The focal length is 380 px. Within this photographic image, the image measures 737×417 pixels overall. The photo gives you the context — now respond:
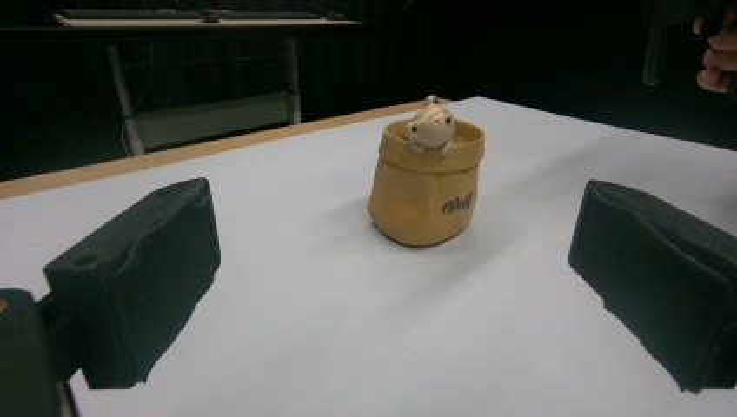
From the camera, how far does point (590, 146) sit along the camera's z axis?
51.8cm

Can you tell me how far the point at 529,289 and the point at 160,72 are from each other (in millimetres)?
1842

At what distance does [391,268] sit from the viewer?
26.0cm

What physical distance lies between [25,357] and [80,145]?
2.05 m

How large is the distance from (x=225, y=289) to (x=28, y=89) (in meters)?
1.86

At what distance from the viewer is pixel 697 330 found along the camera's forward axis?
0.06m

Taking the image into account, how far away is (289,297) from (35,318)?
185 mm

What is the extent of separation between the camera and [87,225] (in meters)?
0.29

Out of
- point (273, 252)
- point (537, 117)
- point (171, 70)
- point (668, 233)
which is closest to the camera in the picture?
point (668, 233)

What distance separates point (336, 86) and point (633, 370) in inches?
81.68

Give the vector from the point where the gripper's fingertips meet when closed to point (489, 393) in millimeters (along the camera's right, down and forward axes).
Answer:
(47, 82, 65)

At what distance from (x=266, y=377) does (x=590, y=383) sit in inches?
6.23

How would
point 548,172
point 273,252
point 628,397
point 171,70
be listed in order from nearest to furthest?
1. point 628,397
2. point 273,252
3. point 548,172
4. point 171,70

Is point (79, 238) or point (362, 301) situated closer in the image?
point (362, 301)

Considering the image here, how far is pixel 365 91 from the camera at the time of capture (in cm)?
218.7

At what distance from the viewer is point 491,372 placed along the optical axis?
188 mm

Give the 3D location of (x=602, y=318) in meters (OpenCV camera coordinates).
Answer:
(0.140, 0.066, 0.222)

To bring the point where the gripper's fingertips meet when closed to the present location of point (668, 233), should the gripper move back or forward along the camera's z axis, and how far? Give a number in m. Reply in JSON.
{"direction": "back", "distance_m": 0.048}

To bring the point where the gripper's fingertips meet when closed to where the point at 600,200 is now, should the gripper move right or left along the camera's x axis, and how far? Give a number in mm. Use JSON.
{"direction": "right", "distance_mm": 38}

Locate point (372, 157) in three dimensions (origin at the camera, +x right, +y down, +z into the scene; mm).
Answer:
(7, -59, 442)

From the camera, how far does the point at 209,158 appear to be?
42.2 centimetres

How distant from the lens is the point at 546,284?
250mm

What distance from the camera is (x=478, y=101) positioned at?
2.509ft

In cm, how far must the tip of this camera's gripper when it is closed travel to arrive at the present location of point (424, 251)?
17.2

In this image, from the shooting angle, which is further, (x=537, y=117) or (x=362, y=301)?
(x=537, y=117)

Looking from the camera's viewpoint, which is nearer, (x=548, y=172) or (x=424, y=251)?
(x=424, y=251)

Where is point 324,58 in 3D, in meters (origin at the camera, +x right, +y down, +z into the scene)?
(-0.226, -0.796, 1.997)
